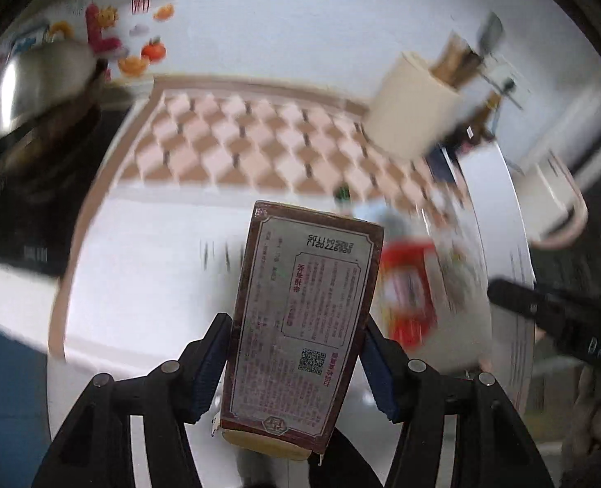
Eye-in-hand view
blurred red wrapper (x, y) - (407, 288)
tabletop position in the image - (135, 284)
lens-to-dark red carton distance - 102 millimetres
